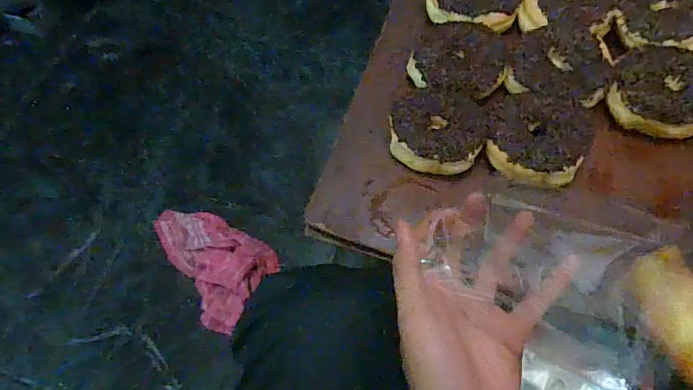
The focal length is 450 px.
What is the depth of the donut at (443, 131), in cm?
43.1
